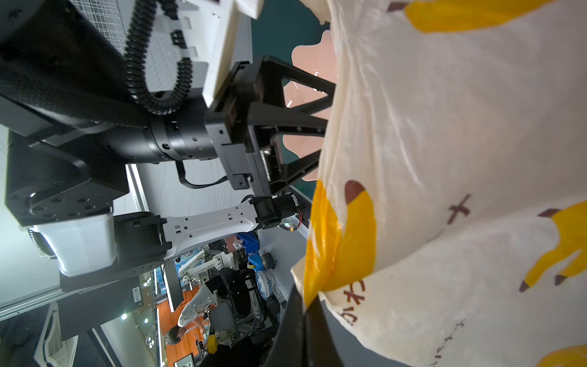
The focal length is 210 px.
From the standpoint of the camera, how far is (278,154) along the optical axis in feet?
0.543

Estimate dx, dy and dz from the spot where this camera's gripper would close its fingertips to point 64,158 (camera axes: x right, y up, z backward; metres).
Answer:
(-0.175, 0.064, -0.058)

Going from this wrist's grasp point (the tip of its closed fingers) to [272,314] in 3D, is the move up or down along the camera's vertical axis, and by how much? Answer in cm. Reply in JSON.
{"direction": "down", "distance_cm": 66.9}

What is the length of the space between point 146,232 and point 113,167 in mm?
224

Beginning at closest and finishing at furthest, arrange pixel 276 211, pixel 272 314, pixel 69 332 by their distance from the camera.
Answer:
1. pixel 276 211
2. pixel 69 332
3. pixel 272 314

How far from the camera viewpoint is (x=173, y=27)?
0.432 feet

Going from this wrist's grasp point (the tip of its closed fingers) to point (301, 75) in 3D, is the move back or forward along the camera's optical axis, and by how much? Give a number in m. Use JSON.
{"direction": "forward", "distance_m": 0.104}

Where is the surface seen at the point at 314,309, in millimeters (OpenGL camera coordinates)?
(5, -45, -75)

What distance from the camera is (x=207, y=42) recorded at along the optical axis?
14.0 cm

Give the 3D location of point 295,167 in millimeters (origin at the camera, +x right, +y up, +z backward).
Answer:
(-5, 9, -181)

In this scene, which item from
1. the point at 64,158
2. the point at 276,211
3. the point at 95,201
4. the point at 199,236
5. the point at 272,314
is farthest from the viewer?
the point at 272,314

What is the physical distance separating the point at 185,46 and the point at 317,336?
17.4cm

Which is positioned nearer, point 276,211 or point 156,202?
point 276,211

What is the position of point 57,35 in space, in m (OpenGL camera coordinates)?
(-0.125, 0.068, -0.105)

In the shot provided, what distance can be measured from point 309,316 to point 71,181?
0.704 ft

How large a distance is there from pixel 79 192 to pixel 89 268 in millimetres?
196

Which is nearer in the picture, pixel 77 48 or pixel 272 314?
pixel 77 48

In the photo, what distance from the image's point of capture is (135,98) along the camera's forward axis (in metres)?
0.142

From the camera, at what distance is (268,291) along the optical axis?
963mm

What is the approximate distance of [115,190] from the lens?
19.1cm

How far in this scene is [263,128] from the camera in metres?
0.156

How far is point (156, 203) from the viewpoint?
71.8 cm

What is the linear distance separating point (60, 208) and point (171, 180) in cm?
56.5

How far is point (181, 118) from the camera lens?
0.542ft

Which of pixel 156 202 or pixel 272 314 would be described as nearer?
pixel 156 202

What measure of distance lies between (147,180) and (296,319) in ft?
2.542

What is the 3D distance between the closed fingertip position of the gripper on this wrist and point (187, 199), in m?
0.804
